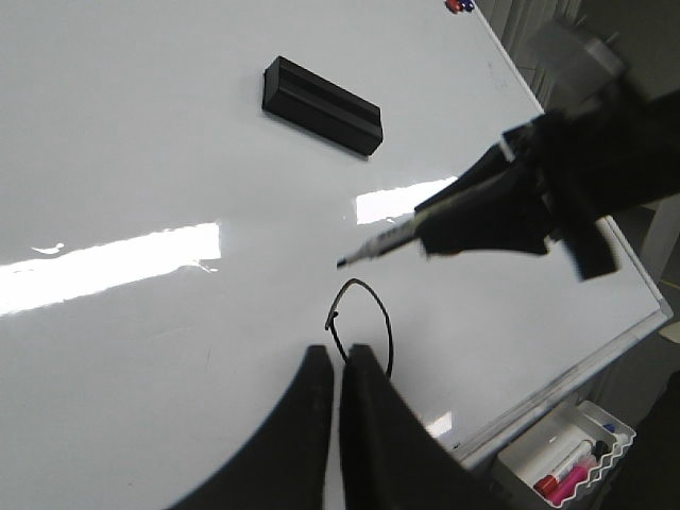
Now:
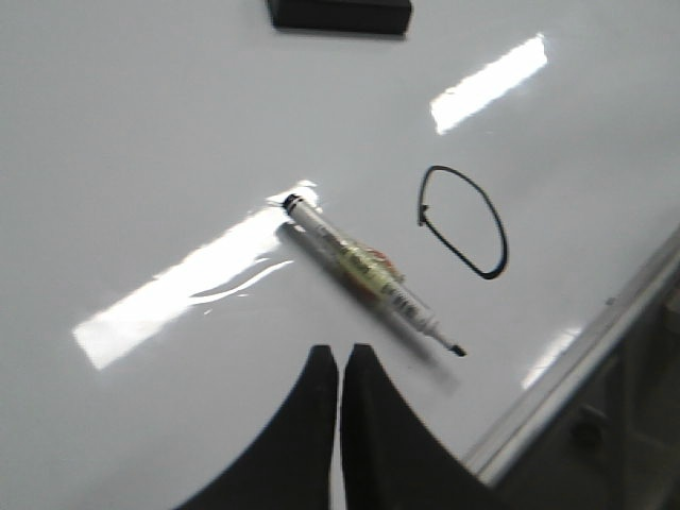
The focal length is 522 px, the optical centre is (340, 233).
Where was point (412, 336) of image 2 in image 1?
hidden
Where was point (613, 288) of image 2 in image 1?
[463, 436]
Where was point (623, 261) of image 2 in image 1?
[477, 415]
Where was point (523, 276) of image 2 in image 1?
hidden
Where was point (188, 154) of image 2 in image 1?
[147, 196]
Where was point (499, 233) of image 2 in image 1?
[389, 357]
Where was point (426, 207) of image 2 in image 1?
[336, 314]
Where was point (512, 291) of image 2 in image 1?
hidden
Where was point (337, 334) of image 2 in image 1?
[223, 408]
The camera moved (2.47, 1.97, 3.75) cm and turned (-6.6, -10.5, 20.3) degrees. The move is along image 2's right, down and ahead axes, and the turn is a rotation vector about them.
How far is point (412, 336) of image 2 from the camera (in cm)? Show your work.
Match in image 1: hidden, so can't triangulate
Estimated depth ≈ 30.7 cm
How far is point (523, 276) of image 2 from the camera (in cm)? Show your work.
Match in image 1: hidden, so can't triangulate
Estimated depth ≈ 35.6 cm
